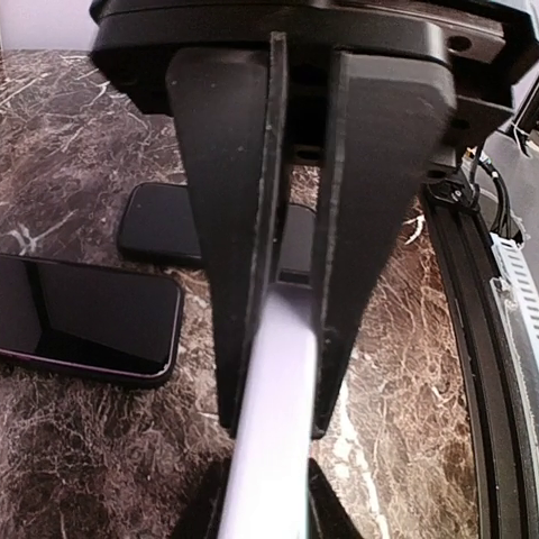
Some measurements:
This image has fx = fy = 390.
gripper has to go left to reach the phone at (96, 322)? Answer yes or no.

yes

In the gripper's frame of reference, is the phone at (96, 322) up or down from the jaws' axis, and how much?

It's 2.7 cm down.

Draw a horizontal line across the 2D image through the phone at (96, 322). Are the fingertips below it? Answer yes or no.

Yes.

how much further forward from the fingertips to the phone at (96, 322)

11.8 cm along the approach axis.

